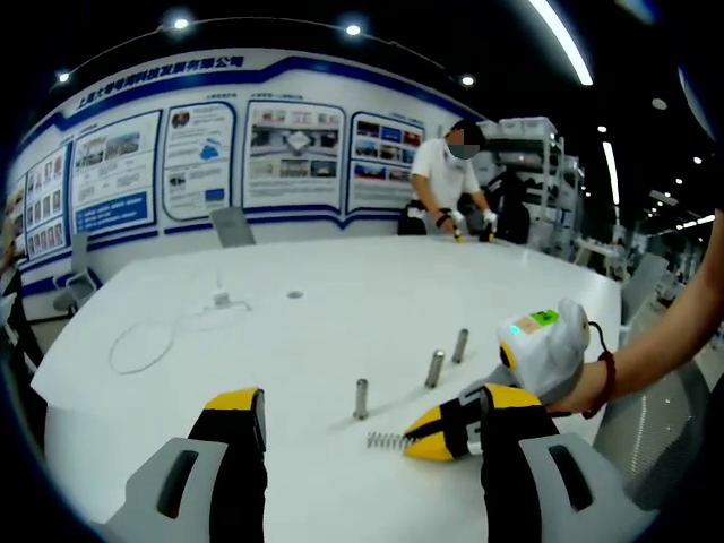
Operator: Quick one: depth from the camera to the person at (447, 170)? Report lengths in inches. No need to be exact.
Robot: 57 inches, roughly.
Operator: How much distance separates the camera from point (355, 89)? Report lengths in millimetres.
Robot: Somewhere near 1900 millimetres.
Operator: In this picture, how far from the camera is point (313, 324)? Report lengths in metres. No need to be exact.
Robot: The camera is 0.43 metres from point (313, 324).
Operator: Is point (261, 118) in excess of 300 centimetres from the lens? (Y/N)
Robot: N
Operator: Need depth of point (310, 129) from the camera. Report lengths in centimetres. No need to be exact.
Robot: Looks like 187 centimetres.
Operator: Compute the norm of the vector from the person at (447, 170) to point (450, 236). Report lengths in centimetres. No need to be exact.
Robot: Estimated: 46 centimetres.
